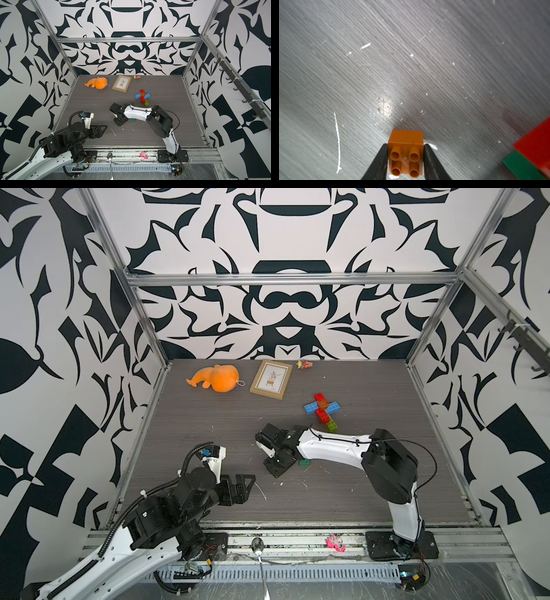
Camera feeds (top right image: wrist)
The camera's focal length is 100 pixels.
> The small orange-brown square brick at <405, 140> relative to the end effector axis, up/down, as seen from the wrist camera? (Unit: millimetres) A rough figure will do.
up by 12 mm
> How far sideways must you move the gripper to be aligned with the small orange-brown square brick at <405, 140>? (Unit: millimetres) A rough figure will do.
left by 2 mm
